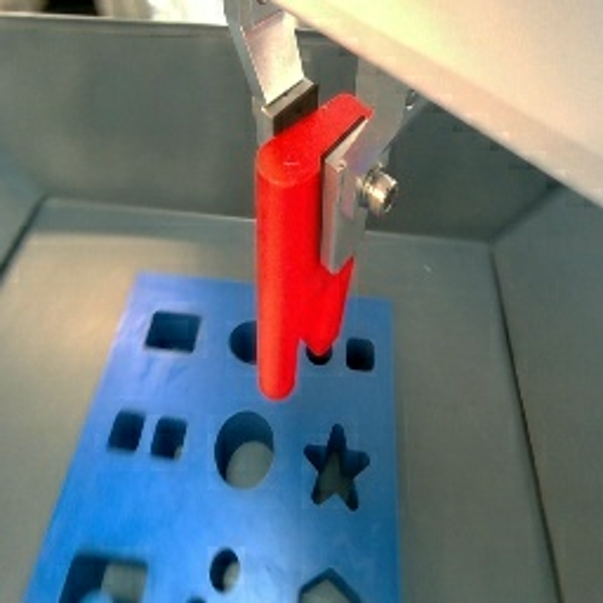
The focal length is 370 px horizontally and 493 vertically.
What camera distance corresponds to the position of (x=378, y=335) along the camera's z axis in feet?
1.005

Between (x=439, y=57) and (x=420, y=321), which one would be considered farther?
(x=420, y=321)

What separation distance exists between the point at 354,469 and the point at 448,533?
0.279 ft

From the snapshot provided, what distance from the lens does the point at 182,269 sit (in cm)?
40.2

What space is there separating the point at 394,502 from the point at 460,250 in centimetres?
25.0

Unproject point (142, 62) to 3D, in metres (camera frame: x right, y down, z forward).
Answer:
(-0.146, -0.172, 0.350)

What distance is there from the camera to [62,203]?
45.0 cm

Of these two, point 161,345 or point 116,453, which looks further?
point 161,345

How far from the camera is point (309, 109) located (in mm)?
131

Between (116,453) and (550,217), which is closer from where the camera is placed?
(116,453)

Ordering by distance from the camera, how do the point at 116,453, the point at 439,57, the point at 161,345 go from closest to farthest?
the point at 439,57, the point at 116,453, the point at 161,345

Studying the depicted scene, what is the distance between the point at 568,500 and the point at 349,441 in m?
0.171

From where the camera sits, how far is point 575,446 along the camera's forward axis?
28.1 centimetres

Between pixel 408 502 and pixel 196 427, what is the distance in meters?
0.173

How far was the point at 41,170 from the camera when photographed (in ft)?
1.424

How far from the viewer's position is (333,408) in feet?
0.912

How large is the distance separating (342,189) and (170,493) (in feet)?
0.686

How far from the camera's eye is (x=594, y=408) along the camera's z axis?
278 millimetres

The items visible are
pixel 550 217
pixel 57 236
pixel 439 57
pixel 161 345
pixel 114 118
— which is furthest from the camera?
pixel 57 236

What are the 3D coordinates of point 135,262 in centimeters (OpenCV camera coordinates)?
(-17.7, -3.2, 40.7)

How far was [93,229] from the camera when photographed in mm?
429

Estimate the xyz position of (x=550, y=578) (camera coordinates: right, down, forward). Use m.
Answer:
(0.189, 0.154, 0.270)

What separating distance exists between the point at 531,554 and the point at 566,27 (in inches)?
12.35
